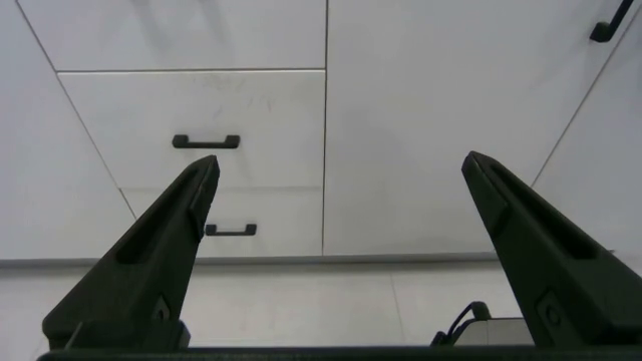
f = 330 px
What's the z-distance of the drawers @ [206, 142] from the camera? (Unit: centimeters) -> 50.8
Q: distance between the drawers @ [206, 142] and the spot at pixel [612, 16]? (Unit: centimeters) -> 58.2
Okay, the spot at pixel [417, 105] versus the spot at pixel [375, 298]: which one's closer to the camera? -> spot at pixel [417, 105]
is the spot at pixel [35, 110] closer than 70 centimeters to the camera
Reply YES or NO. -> YES.
